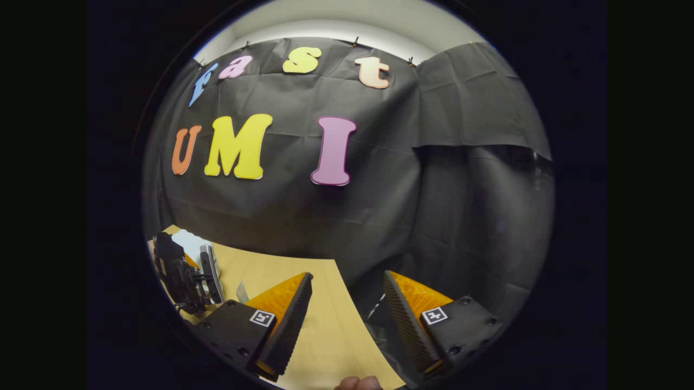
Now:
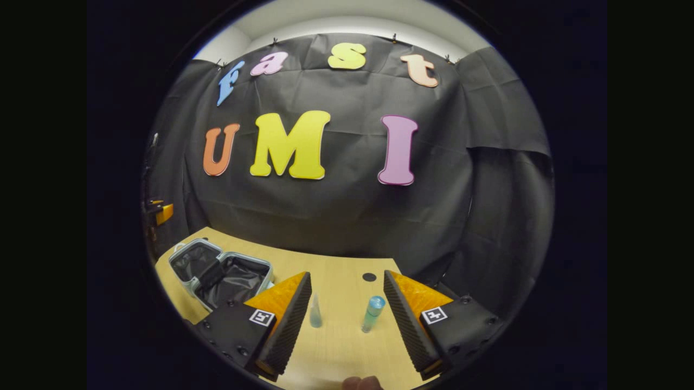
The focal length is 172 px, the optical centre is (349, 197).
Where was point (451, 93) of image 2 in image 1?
[403, 94]
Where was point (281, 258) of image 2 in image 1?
[228, 255]
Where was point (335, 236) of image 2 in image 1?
[275, 235]
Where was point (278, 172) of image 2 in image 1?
[226, 172]
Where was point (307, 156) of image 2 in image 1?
[248, 157]
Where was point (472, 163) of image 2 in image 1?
[420, 163]
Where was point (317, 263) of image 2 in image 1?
[259, 262]
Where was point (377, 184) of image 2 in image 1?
[311, 185]
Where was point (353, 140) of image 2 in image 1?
[291, 142]
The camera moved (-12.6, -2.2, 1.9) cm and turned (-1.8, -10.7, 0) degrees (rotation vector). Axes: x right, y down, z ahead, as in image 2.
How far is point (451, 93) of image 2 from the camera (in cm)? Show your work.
In image 1: (403, 94)
Lens distortion: too large to triangulate
Depth by eye ≈ 65.3 cm
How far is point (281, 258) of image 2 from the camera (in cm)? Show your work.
In image 1: (228, 255)
Lens distortion: too large to triangulate
Depth by eye ≈ 62.3 cm
